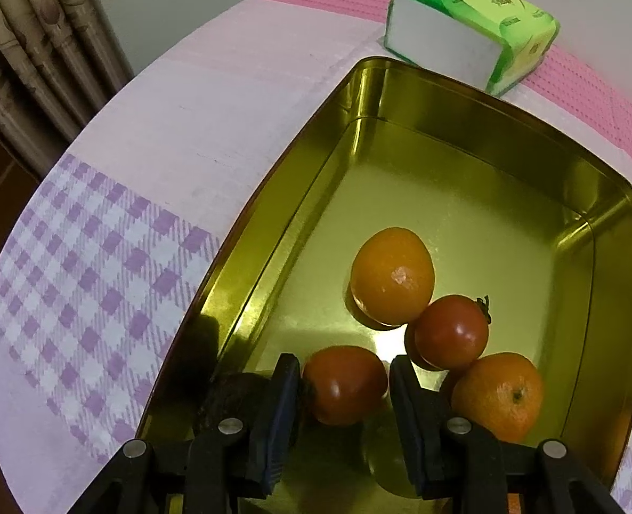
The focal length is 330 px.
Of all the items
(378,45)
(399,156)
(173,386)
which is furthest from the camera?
(378,45)

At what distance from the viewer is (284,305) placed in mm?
150

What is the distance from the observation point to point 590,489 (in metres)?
0.04

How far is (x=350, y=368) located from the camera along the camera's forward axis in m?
0.11

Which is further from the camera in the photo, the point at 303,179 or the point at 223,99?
the point at 223,99

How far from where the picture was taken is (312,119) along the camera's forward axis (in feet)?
0.42

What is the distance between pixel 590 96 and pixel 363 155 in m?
0.28

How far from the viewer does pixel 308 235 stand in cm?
16.2

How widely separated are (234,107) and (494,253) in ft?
0.61

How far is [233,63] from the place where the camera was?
0.23 metres

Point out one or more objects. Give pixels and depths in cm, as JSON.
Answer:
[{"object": "dark fruit", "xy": [231, 400], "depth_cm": 12.2}, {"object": "green tissue pack", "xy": [470, 32], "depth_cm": 16.1}, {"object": "gold tin tray", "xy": [614, 216], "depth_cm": 13.4}]

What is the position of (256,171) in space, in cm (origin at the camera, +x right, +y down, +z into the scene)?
(-3.4, -4.8, 18.0)

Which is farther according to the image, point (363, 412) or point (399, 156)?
point (399, 156)

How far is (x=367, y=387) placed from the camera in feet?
0.36

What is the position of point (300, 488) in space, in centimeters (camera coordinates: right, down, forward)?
(-0.9, 10.0, 11.8)

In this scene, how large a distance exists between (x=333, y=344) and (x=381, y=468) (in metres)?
0.06

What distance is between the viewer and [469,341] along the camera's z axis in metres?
0.12

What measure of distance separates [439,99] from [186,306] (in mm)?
170
